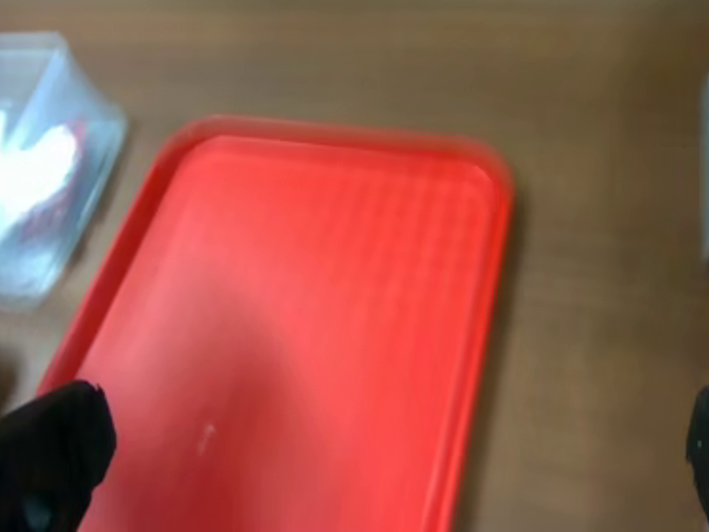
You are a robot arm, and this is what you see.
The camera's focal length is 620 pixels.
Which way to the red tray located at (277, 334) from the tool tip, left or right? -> Left, as far as I can tell.
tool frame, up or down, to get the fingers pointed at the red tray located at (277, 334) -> The gripper should go down.
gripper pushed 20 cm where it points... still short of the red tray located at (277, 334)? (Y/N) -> Y.
